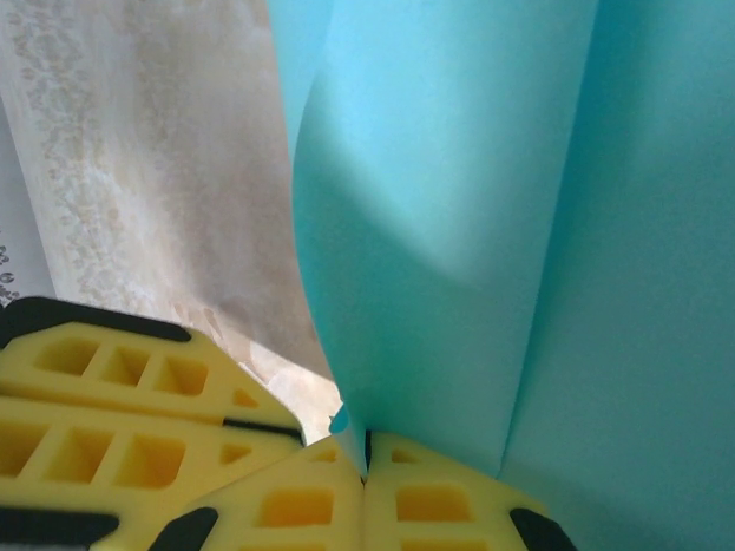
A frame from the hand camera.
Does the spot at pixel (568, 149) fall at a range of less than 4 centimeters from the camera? no
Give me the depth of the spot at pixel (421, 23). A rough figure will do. approx. 7 centimeters
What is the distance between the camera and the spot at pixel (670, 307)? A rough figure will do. approx. 6 centimeters
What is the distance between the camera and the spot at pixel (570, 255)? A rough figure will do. approx. 7 centimeters
